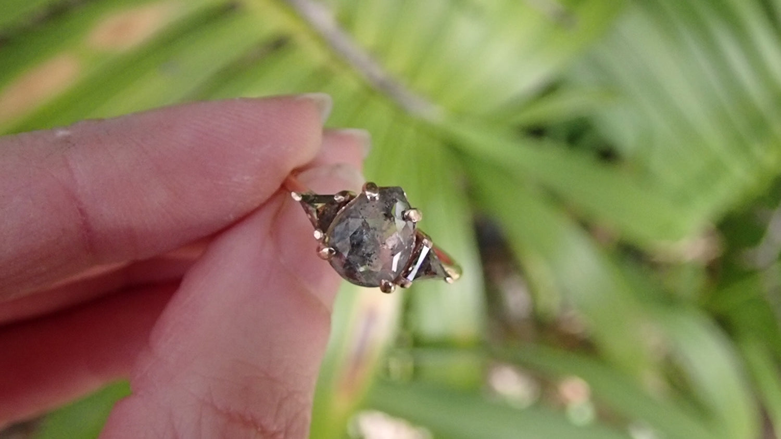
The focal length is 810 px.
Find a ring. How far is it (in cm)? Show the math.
Position in the image: (373, 237)
Edge pixels: (285, 185), (455, 279)
Apparent size = sqrt((455 - 285)^2 + (279 - 185)^2) = 194 px
Physical size: about 1.8 cm
Distance from the camera = focal length * physical size / apparent size = 810 * 1.8 / 194 = 7.5 cm
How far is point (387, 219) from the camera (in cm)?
7.5
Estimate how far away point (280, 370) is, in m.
0.07
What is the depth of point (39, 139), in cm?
7.7
